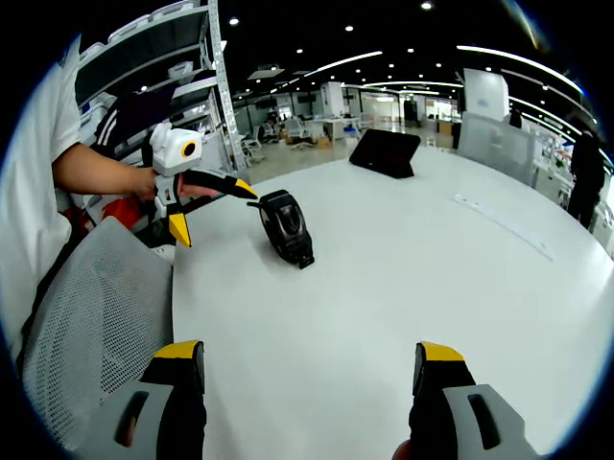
[request] What's the distance between point x=192, y=228 and the tape measure at x=288, y=226?
a. 6.2in b. 12.2in c. 8.7in
[reply] b
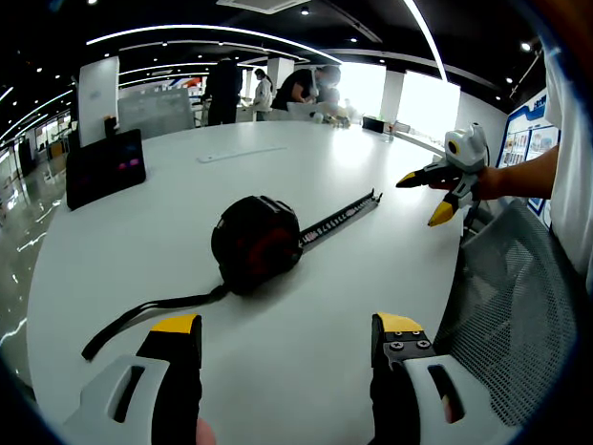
[request] What's the distance between point x=173, y=235 and point x=339, y=330?
a. 4.9in b. 2.4in c. 9.8in
[reply] c
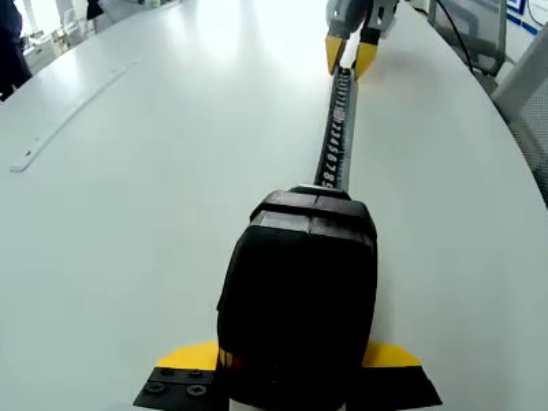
[request] What's the distance between the blade at x=339, y=129 and the black case at x=298, y=294?
a. 4.7in b. 7.8in
[reply] b
